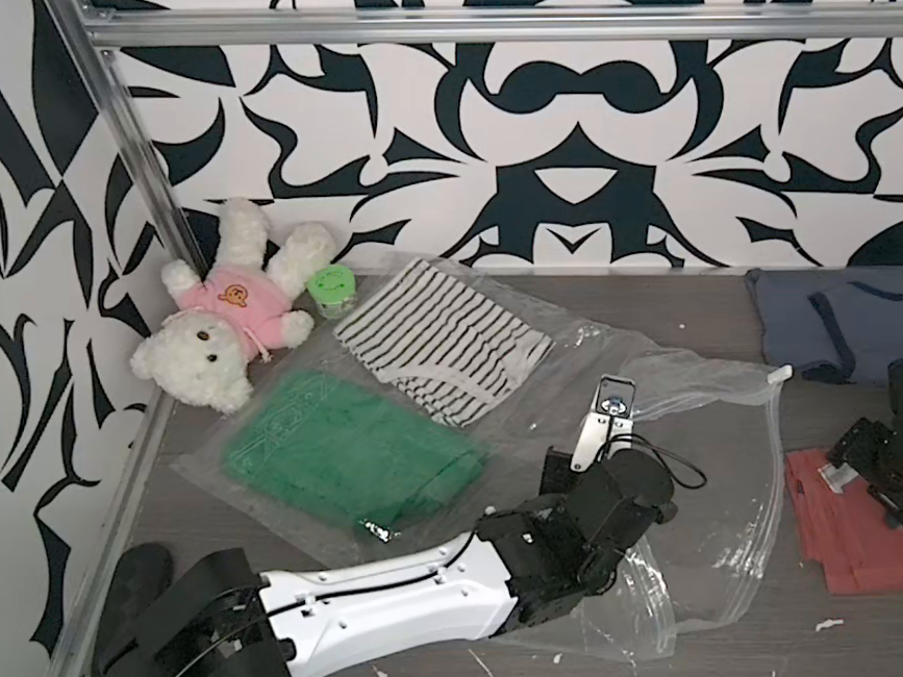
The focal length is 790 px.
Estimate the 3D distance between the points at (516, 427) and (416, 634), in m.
0.518
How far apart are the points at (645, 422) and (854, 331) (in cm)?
48.8
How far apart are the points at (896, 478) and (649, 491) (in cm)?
37.8
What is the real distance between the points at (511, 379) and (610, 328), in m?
0.160
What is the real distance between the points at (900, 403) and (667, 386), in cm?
30.2
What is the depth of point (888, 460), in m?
0.837
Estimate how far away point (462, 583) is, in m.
0.541
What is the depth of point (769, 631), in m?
0.880
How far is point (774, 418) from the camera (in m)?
0.889
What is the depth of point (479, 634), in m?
0.567
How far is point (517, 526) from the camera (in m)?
0.626
